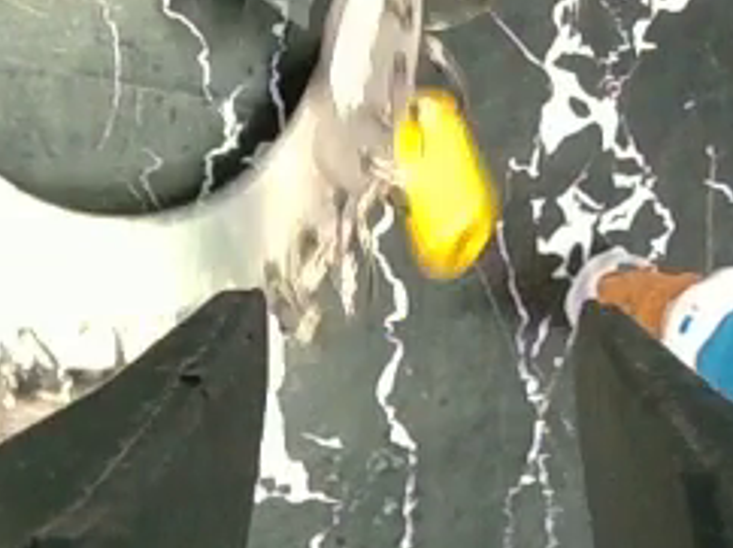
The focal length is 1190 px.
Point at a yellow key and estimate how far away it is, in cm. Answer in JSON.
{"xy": [437, 155], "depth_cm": 28.5}
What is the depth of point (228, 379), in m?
0.12
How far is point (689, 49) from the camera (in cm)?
33.9
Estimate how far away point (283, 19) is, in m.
0.25
